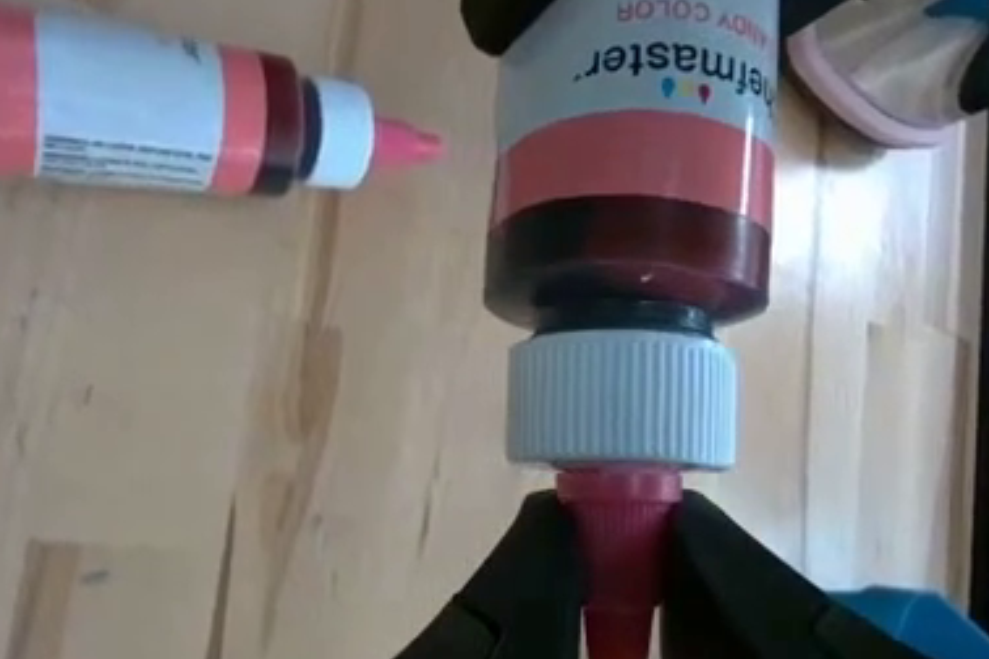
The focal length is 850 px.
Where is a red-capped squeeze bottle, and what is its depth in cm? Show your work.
Position in the image: (629, 239)
Edges: (485, 296), (759, 310)
Apparent size = sqrt((759 - 485)^2 + (310 - 296)^2) = 274 px
Real size: about 3.3 cm
Depth = focal length * real size / apparent size = 850 * 3.3 / 274 = 10.2 cm
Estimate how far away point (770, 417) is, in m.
0.340
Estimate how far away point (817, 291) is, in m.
0.361
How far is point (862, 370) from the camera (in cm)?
37.7
